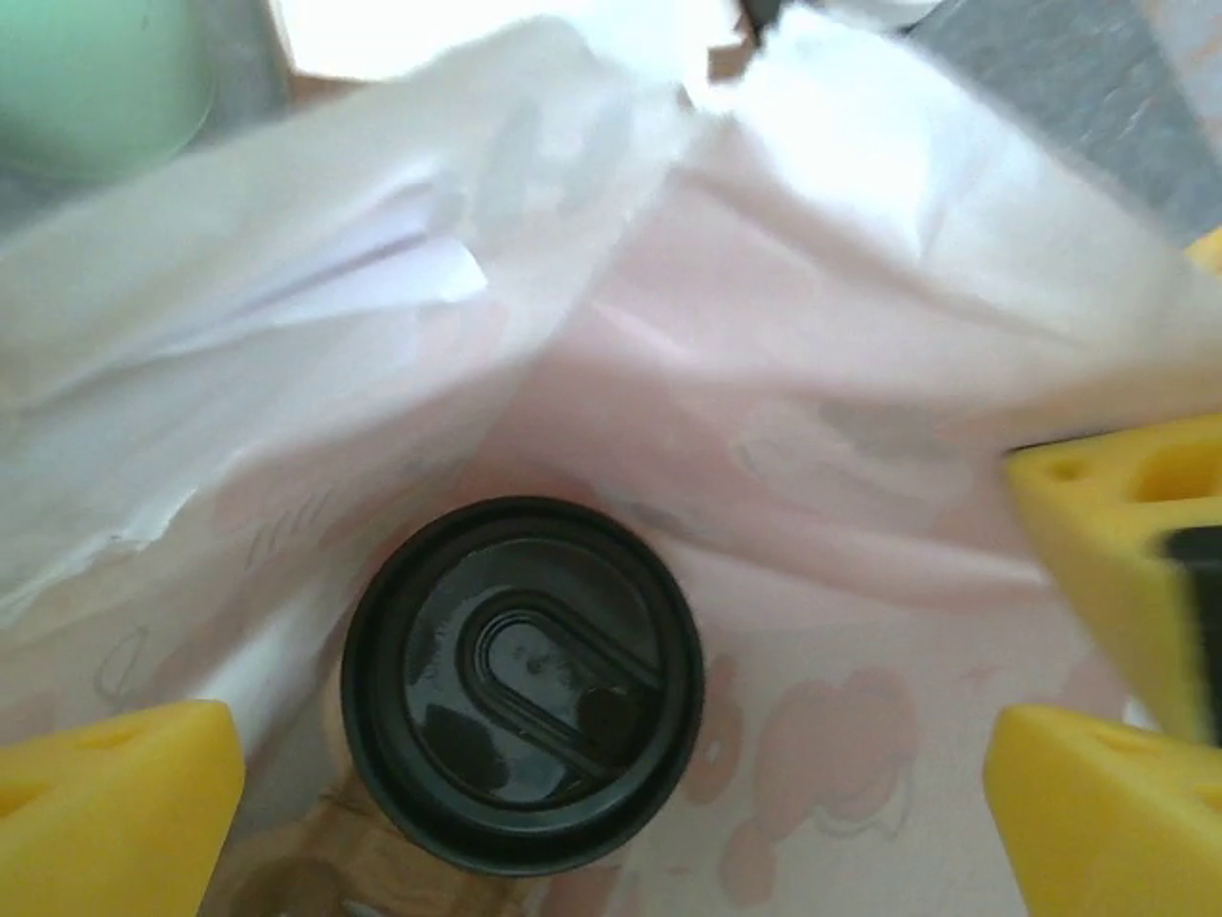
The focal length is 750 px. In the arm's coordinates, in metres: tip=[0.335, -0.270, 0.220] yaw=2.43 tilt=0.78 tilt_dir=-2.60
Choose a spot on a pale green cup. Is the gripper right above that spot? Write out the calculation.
Pale green cup: pixel (104, 77)
Where the gripper would land: (456, 698)
Offset right in the picture ≈ -0.140 m
Offset up in the picture ≈ 0.217 m
Picture right, in the arm's axes = (cos(yaw), sin(yaw)) = (cos(2.43), sin(2.43)) = (-0.757, 0.653)
Picture up, in the arm's axes = (-sin(yaw), cos(yaw)) = (-0.653, -0.757)
Move = offset right × picture right + offset up × picture up = -0.140 × (-0.757, 0.653) + 0.217 × (-0.653, -0.757) = (-0.036, -0.256) m
Goal = tip + move = (0.335, -0.270) + (-0.036, -0.256) = (0.299, -0.526) m
Distance to move = √((-0.036)² + (-0.256)²) = 0.259 m
Lined up (within 0.02 m)? 0.259 ≥ 0.02, so no
